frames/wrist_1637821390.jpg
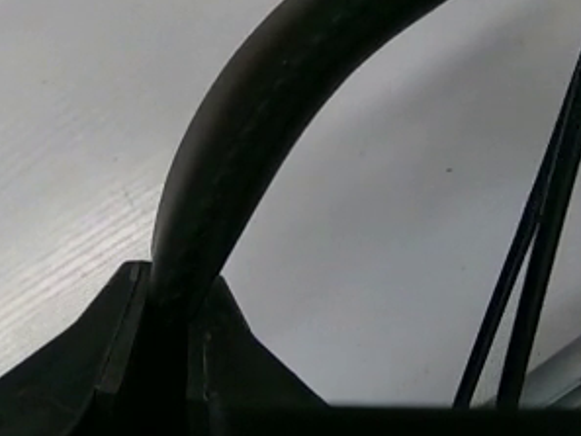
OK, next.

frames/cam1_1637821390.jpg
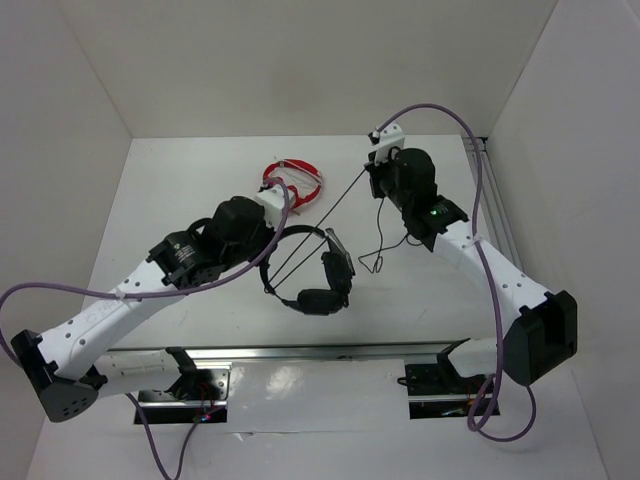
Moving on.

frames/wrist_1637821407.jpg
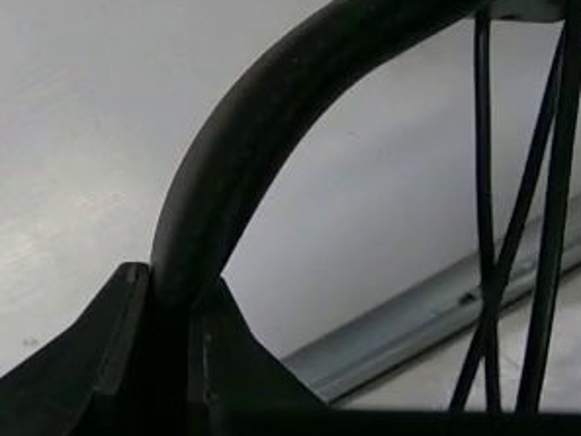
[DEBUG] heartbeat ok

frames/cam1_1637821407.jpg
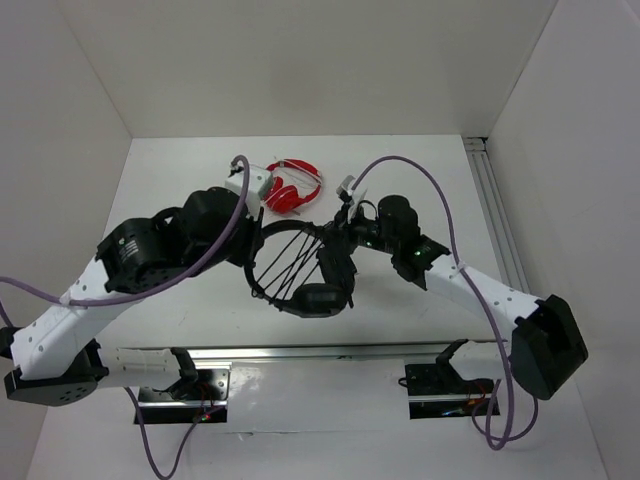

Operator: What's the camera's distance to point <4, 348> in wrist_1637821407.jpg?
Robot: Estimated at 464 millimeters.
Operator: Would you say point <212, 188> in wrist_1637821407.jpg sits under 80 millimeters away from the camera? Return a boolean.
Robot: false
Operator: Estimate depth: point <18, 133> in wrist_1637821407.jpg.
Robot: 467 millimeters, roughly.
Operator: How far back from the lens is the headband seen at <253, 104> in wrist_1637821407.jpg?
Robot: Its depth is about 117 millimeters.
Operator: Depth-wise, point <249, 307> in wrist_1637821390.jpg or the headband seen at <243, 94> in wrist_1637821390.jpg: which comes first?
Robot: Pretty sure it's the headband seen at <243, 94> in wrist_1637821390.jpg.
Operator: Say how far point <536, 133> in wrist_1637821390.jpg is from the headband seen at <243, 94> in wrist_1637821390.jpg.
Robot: About 315 millimeters, straight-line.
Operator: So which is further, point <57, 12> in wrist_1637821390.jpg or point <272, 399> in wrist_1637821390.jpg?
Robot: The farther one is point <57, 12> in wrist_1637821390.jpg.
